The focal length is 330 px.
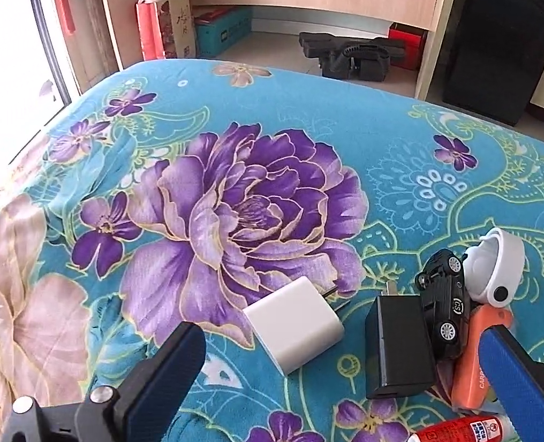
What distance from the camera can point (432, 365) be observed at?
135mm

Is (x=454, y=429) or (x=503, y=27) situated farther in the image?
(x=503, y=27)

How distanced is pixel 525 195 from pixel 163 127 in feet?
1.182

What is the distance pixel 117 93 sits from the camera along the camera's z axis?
1.244ft

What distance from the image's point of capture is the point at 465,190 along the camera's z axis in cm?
24.1

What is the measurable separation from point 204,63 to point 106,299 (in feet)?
1.069

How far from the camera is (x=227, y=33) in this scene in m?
1.364

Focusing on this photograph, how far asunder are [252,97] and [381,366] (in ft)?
0.968

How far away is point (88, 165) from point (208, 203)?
0.151m

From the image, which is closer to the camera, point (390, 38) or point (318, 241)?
point (318, 241)

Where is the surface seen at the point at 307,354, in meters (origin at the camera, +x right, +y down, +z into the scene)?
(0.017, 0.070, 0.162)

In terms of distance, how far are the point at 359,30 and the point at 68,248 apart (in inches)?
59.52

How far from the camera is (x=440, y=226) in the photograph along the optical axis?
0.733 ft

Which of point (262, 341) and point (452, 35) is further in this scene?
point (452, 35)

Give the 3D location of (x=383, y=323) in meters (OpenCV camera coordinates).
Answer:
(0.055, 0.052, 0.154)

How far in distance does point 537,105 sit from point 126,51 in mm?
1742

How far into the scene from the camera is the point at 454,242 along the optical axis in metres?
0.216

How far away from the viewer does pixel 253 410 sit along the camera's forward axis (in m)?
0.162

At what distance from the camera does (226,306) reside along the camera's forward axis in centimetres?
20.4

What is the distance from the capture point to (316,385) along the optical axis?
169mm

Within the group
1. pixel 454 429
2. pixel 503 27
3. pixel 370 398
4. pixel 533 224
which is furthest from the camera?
pixel 503 27

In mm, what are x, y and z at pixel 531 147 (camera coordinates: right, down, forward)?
(275, -84, 268)

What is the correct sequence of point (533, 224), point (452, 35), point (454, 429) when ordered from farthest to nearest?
point (452, 35)
point (533, 224)
point (454, 429)
